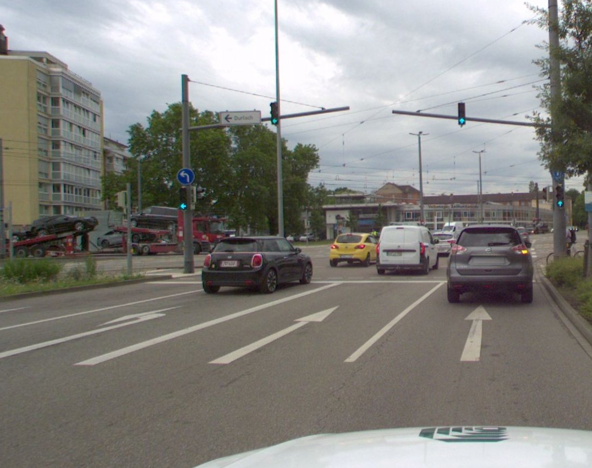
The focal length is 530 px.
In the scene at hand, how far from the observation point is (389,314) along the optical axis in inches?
381

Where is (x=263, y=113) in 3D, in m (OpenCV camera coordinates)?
(-0.93, -4.35, 20.74)

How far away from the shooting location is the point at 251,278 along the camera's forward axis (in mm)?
13246

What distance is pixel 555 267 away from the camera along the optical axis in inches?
542

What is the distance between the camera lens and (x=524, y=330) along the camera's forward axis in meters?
7.52

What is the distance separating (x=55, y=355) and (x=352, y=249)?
631 inches

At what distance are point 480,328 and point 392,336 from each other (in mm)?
1449

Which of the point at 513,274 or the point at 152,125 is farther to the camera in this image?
the point at 152,125

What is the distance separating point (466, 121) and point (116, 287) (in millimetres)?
12413

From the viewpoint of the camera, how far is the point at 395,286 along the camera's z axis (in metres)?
14.9

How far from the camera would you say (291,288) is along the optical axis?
602 inches

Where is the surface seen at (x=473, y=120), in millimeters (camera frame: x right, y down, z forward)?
(6585, -4164, 18872)

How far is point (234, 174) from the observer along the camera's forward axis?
7952 cm

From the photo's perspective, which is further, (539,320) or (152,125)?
(152,125)

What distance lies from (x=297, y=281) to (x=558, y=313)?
8.19 m

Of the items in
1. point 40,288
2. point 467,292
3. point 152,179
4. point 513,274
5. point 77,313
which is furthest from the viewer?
point 152,179

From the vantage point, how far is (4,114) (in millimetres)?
74415

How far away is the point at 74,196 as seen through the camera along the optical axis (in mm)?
82261

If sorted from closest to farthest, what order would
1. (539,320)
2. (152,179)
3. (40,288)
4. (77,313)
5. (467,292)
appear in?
(539,320) < (467,292) < (77,313) < (40,288) < (152,179)

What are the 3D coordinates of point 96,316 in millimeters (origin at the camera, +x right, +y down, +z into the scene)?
(-3373, 1478, 11306)

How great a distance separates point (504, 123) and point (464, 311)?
11.5 m

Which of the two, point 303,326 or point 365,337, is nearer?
point 365,337

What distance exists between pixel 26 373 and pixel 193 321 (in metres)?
3.39
